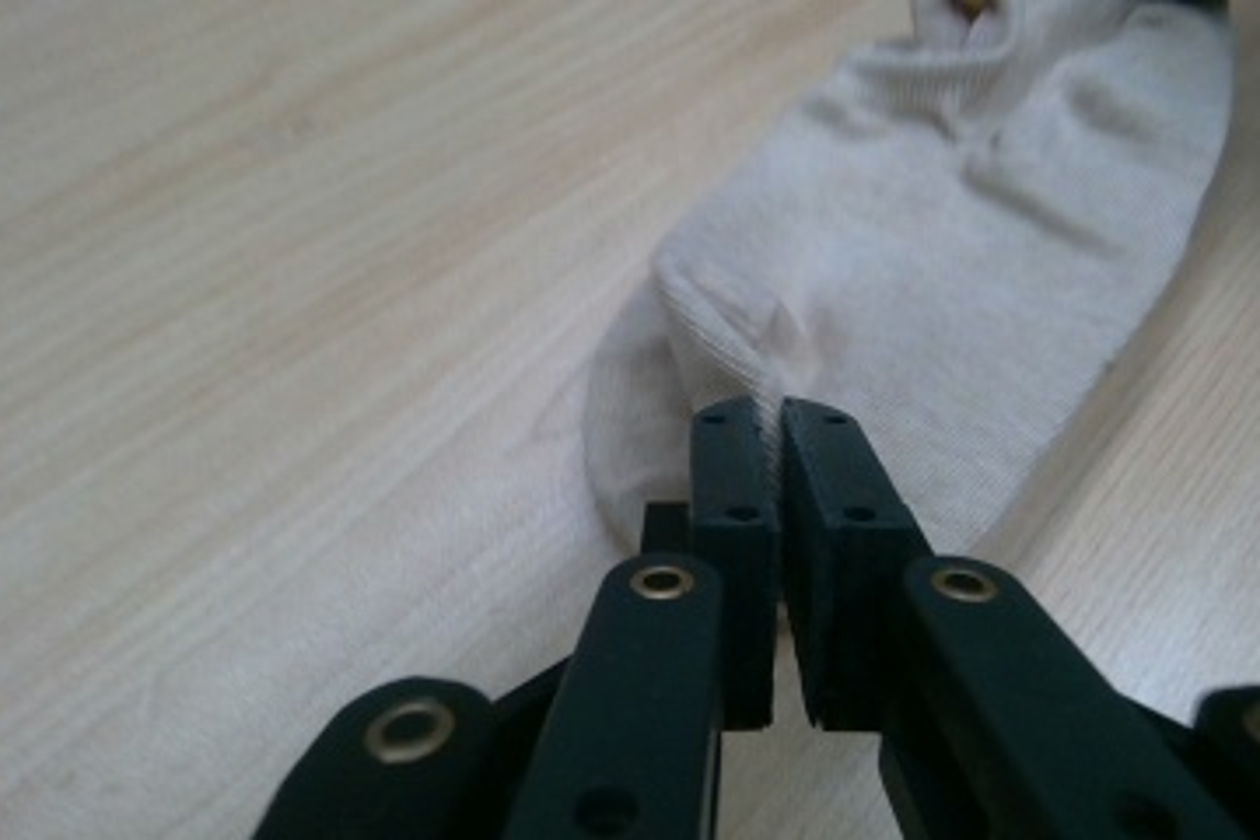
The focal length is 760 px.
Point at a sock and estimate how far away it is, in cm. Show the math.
Pixel: (911, 274)
Edges: (753, 157), (1087, 394)
Size in the image = sqrt((1087 - 753)^2 + (394 - 157)^2) = 410 px
Physical size: about 8.7 cm
Distance from the camera = focal length * physical size / size in the image = 760 * 8.7 / 410 = 16.1 cm
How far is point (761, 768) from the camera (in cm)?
12.1
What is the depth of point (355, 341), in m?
0.157
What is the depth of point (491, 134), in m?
0.188
